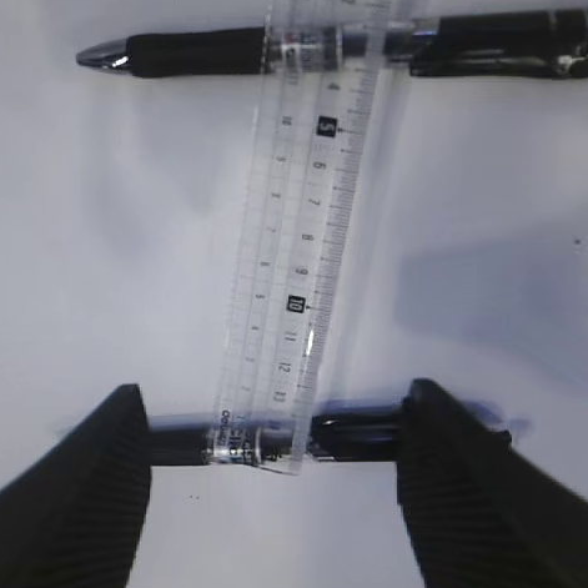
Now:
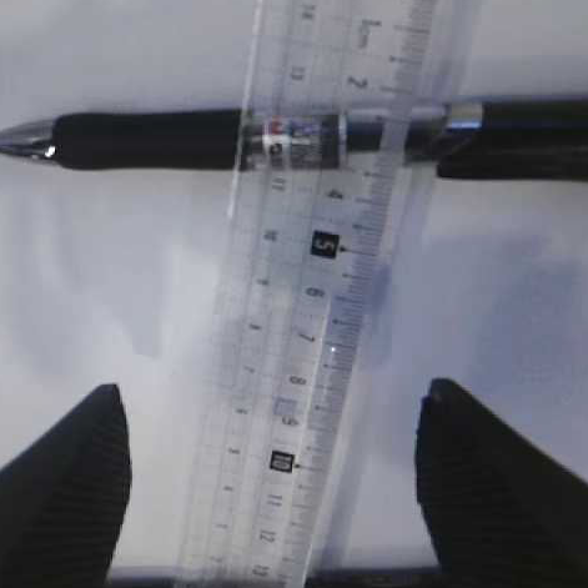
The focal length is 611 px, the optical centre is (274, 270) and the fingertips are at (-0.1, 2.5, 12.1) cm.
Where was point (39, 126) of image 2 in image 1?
[115, 44]
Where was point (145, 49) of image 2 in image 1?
out of view
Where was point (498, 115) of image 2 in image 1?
[451, 25]
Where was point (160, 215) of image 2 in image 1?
[204, 113]
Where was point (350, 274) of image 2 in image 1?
[346, 149]
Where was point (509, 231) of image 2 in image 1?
[465, 118]
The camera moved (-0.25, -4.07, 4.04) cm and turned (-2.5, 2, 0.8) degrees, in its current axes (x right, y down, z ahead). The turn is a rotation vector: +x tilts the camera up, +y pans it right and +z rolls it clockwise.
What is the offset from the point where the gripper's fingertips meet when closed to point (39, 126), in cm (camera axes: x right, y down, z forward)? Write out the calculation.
Match in image 1: (115, 44)
Lens distortion: small
Corrected for the turn = (115, 44) rotated by (2.5, -2, -0.8) degrees = (86, 13)
Disparity in y = 13 - 126 = -113 px
Pixels from centre = 13 - 270 = -257 px
Depth = (focal length * move down - pixels from centre * move ahead) / disparity = (611 * (-4.07) - (-257) * 4.04) / (-113) = (-2486.77 - (-1038.28)) / (-113) = -1448.49 / (-113) = 12.8 cm
Right of the camera = (x - centre x) * depth / focal length = (39 - 274) * 12.8 / 611 = -4.9 cm
Down from the camera = (y - centre y) * depth / focal length = (126 - 270) * 12.8 / 611 = -3.0 cm
Offset = (right, down, depth) - fingertips = (-4.9, -3.0, 12.8) - (-0.1, 2.5, 12.1) = (-4.8, -5.5, 0.7) cm
If I closed now, would that point be between the fingertips? no
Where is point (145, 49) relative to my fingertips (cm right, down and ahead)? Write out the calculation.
Match in image 1: out of view, so can't triangulate
Estimated depth ~ 12.1 cm
Right of the camera = (x - centre x) * depth / focal length = (145 - 274) * 12.1 / 611 = -2.6 cm
Down from the camera = (y - centre y) * depth / focal length = (49 - 270) * 12.1 / 611 = -4.4 cm
Offset = (right, down, depth) - fingertips = (-2.6, -4.4, 12.1) - (-0.1, 2.5, 12.1) = (-2.5, -6.9, 0.0) cm
If I closed now, would that point be between the fingertips? no
